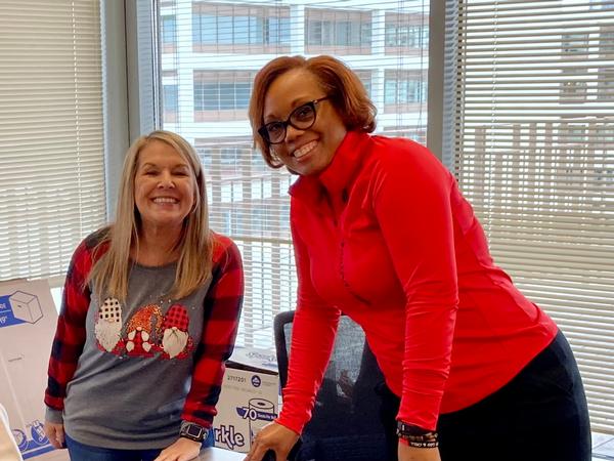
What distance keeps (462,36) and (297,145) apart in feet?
4.07

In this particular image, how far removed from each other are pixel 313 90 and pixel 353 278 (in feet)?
1.22

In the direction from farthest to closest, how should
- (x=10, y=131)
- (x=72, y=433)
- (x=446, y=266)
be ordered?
(x=10, y=131) > (x=72, y=433) > (x=446, y=266)

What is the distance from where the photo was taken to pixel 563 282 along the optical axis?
2422 mm

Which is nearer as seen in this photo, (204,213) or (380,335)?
(380,335)

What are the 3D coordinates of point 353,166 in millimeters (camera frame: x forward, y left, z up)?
(1501, -90, 123)

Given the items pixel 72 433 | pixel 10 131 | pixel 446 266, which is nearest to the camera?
pixel 446 266

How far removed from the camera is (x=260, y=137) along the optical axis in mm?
1599

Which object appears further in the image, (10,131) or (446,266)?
(10,131)

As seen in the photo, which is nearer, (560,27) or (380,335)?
(380,335)

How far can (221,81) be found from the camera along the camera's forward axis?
10.5 feet

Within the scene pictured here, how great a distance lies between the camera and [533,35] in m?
2.40

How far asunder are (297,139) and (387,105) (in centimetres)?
134

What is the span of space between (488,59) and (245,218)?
120cm

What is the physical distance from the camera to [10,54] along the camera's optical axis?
3.08m

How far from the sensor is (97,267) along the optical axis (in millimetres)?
2123

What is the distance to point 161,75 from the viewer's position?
340 centimetres

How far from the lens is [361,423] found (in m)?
1.99

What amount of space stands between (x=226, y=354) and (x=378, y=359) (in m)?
0.59

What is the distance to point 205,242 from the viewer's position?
2.13 m

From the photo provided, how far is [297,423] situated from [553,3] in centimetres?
150

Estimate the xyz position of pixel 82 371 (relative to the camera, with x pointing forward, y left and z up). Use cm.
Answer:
(215, 62, -39)

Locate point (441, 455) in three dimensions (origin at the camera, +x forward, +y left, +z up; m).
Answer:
(1.57, -0.27, -0.45)
